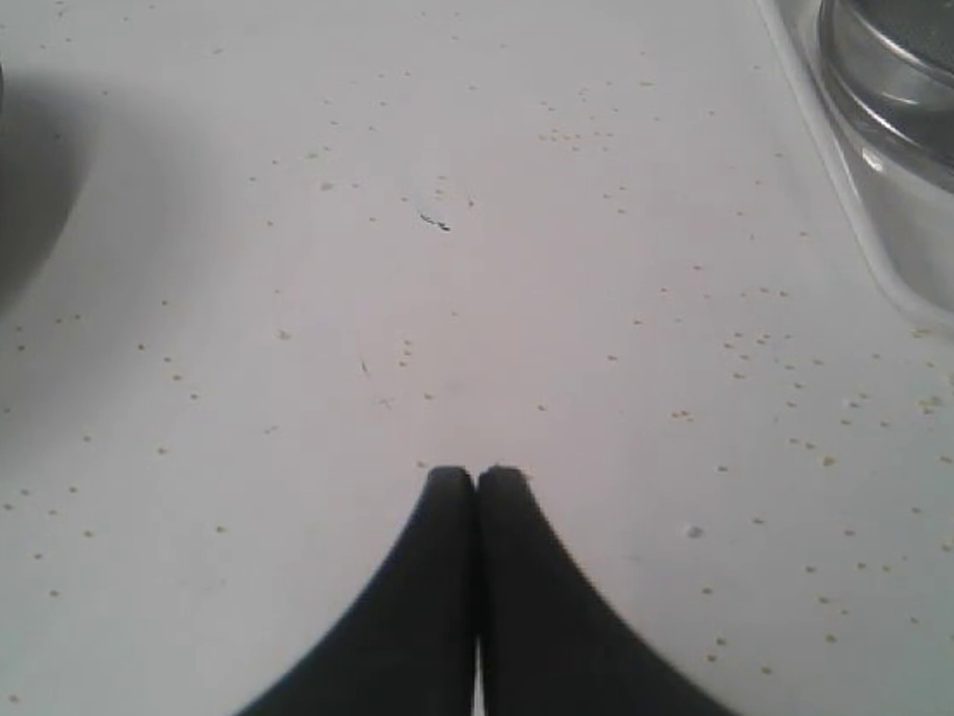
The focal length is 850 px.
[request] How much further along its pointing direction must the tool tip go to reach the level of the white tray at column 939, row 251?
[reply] 0.185 metres or so.
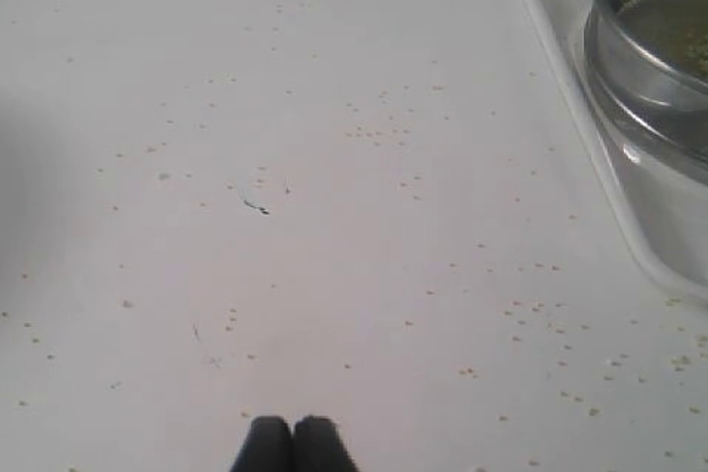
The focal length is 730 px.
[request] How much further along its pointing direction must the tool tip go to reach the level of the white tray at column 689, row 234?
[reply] 0.184 metres or so.
